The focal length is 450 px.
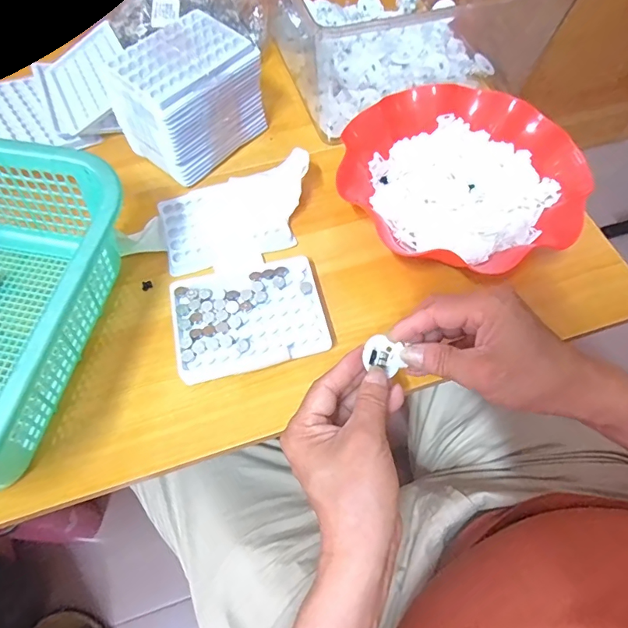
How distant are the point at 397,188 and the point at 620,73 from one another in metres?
1.053

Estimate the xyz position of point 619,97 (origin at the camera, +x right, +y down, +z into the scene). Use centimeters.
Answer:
(81.3, -57.6, 121.8)

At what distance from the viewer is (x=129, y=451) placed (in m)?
0.369

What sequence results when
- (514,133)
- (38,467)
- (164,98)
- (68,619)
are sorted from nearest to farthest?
(38,467) < (164,98) < (514,133) < (68,619)

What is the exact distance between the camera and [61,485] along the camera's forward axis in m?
0.358

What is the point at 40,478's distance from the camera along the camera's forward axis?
1.181 feet

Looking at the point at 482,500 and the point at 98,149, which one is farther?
the point at 98,149

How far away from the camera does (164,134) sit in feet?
1.455

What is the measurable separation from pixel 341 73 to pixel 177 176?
245 mm

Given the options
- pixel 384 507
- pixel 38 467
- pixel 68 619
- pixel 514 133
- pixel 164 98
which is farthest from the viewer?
pixel 68 619

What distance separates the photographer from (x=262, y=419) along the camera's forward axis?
1.242 ft

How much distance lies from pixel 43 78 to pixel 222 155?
253mm

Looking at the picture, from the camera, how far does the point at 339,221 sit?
1.584 feet

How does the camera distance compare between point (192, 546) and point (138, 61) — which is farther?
point (138, 61)

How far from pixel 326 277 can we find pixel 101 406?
0.775 ft

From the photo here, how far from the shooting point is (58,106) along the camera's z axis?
0.528 meters

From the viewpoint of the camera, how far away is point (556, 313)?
17.02 inches

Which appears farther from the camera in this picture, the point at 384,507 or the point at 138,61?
the point at 138,61

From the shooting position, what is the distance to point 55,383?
0.362m

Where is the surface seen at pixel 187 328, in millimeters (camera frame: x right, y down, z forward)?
(-111, 13, 397)

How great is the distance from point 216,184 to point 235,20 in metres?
0.246

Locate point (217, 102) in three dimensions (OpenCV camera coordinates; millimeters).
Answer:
(-97, -214, 461)

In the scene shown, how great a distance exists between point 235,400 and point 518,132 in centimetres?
40.5
